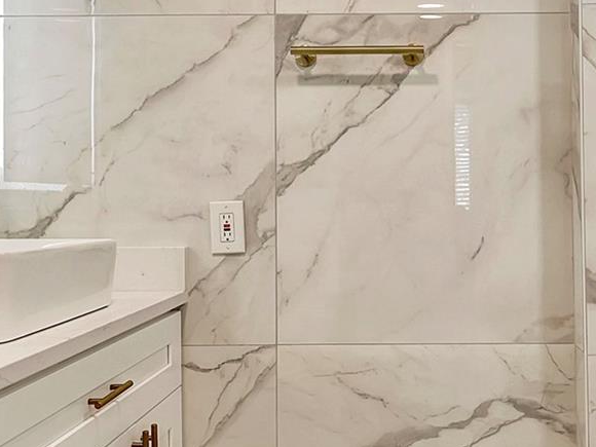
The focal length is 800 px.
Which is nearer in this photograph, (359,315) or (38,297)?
(38,297)

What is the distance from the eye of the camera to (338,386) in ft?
6.72

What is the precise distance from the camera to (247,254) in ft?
6.80

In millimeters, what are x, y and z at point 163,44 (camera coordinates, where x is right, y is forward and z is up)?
(-329, 2092, 455)

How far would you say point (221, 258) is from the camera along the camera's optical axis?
6.83 ft

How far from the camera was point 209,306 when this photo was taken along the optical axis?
2.09 metres

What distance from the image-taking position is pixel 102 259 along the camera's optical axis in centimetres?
169

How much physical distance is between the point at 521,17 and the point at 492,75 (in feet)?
0.53

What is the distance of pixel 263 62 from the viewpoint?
2.06 meters

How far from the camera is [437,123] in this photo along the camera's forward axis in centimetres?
200

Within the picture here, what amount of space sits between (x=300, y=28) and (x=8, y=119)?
2.55 feet

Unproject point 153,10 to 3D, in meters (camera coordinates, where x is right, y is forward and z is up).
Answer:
(-0.35, 2.09, 0.54)

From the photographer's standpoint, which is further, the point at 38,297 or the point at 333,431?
the point at 333,431

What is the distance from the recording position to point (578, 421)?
1930 mm

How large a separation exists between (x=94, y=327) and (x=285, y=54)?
2.94ft

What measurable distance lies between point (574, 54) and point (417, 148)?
450mm

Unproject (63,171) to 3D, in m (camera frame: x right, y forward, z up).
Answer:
(-0.58, 2.13, 0.13)

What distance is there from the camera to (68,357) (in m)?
1.39

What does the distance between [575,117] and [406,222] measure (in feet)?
1.62

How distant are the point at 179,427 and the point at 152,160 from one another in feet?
2.20

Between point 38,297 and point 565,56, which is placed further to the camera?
point 565,56
